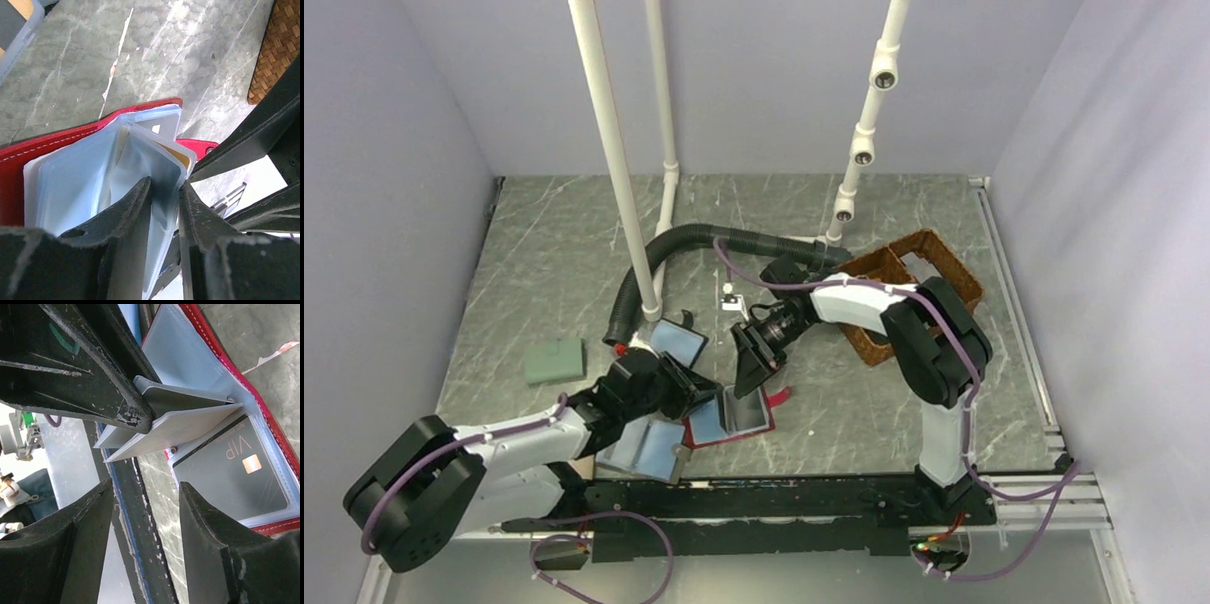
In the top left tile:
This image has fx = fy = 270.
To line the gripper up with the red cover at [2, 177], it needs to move 0.068 m left.
